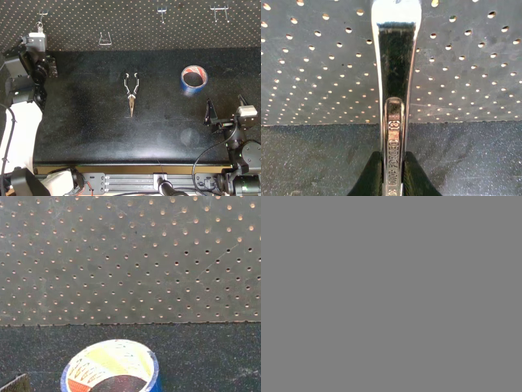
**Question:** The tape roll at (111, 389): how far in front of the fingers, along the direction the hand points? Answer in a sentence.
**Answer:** Measured along the approach axis, the fingertips are short of the tape roll at (111, 389) by 13.2 cm.

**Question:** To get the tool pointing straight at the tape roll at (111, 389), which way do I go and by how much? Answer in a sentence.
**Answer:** To point right at the tape roll at (111, 389), I need to shift 4.8 cm left and 15.3 cm down.

